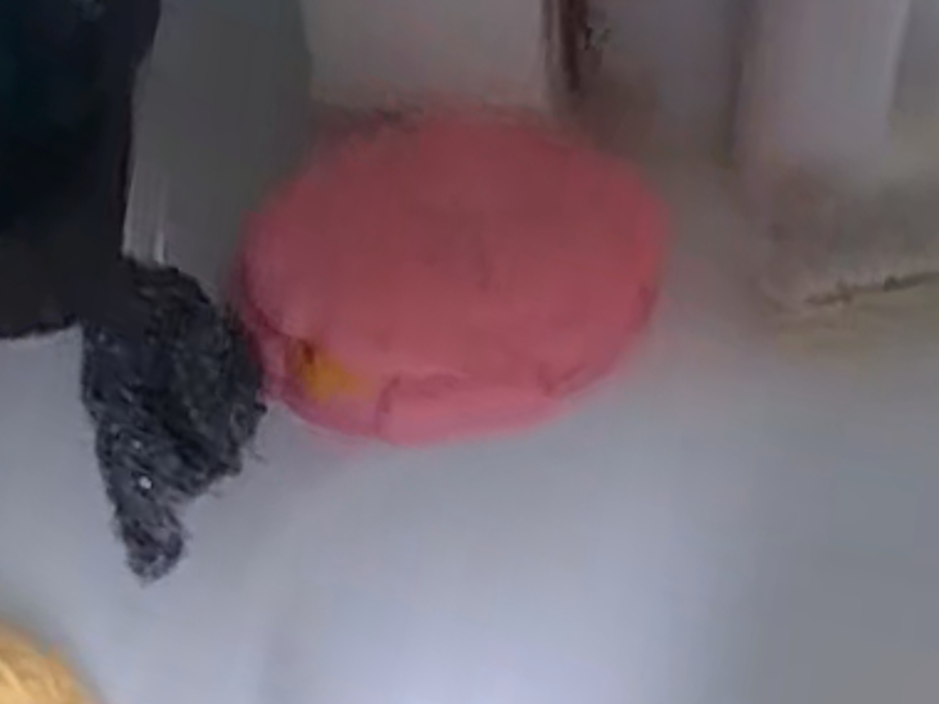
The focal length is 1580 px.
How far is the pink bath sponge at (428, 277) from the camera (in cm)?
47.3
